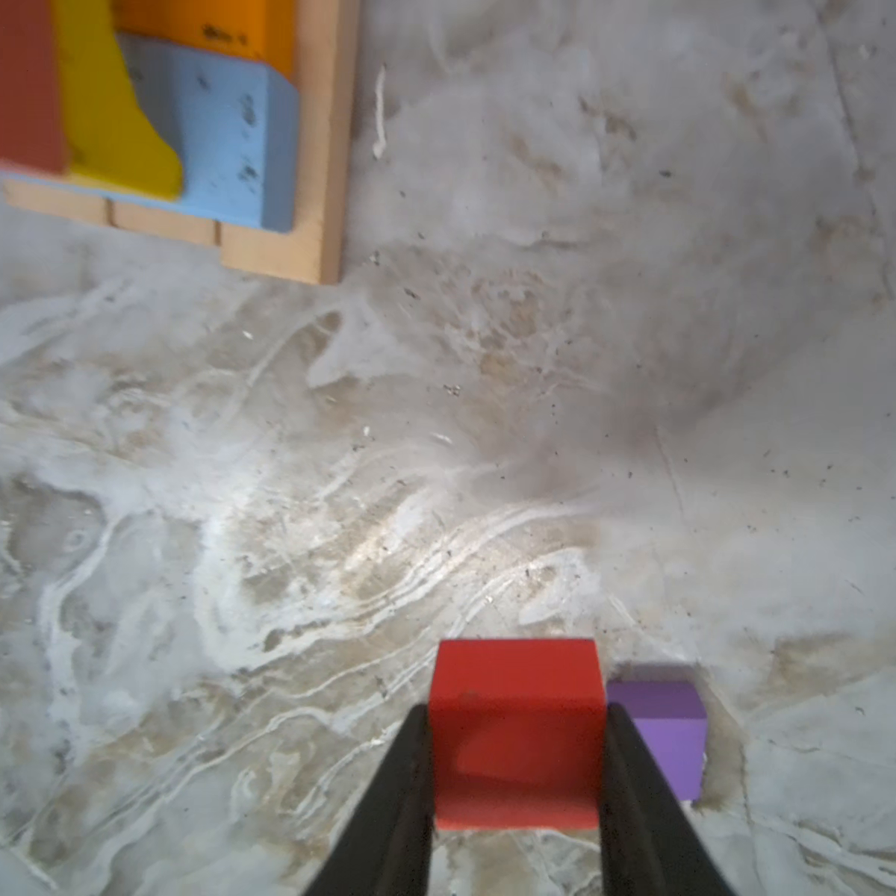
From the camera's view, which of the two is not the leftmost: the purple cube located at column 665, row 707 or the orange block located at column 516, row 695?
the purple cube

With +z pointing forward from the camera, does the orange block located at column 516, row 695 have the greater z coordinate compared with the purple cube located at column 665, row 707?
no

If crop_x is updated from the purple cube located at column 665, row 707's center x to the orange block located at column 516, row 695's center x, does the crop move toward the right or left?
left

